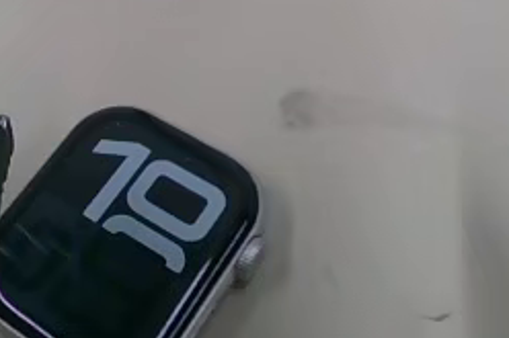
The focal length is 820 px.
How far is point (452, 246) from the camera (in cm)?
12.3
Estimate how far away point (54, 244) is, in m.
0.12
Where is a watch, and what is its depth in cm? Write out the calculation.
Location: (132, 232)
Edges: (37, 176), (211, 316)
Apparent size = √((211 - 37)² + (316 - 176)²) = 223 px
Real size ≈ 3.4 cm
Distance = focal length × real size / apparent size = 820 × 3.4 / 223 = 12.5 cm
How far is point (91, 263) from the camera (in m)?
0.12
